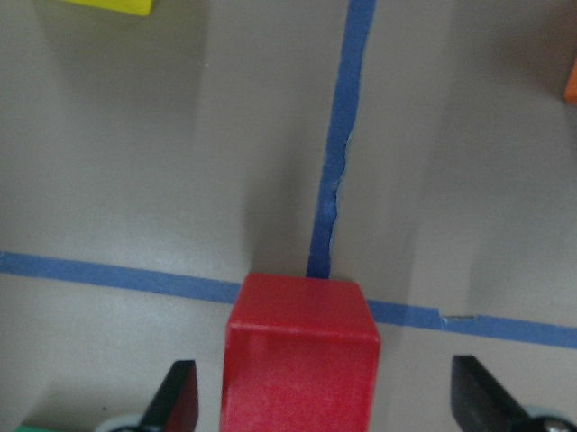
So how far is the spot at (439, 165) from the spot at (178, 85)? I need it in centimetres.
10.7 cm
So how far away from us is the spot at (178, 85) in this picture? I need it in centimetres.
16.4 cm
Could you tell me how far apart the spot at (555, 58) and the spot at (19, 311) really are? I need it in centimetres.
24.5 cm
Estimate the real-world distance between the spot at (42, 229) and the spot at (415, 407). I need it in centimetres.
18.1 cm
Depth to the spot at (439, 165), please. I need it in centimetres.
16.7 cm
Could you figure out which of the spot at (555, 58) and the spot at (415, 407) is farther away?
the spot at (415, 407)
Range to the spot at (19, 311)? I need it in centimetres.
18.5 cm
